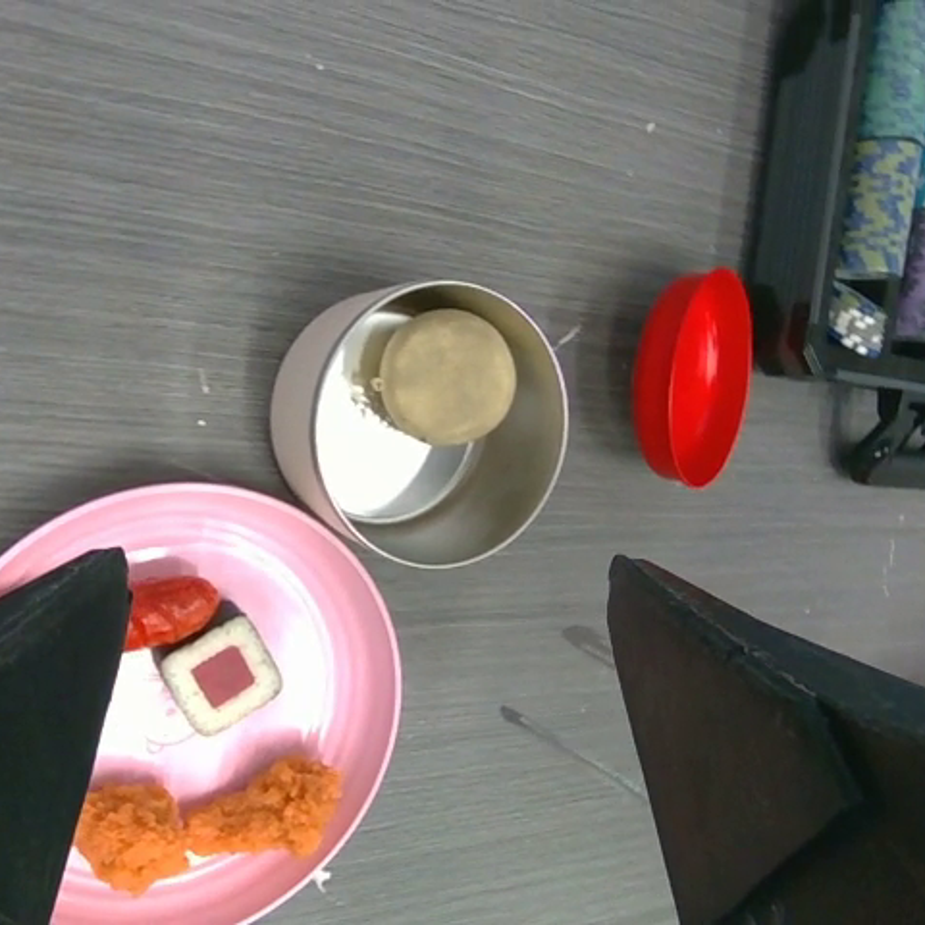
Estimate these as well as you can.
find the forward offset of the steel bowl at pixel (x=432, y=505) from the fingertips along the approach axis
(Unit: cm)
16.0 cm
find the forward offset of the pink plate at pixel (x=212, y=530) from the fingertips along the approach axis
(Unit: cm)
12.1 cm
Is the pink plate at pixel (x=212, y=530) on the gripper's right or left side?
Left
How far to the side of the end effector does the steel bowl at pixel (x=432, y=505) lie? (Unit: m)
Right by 0.028 m
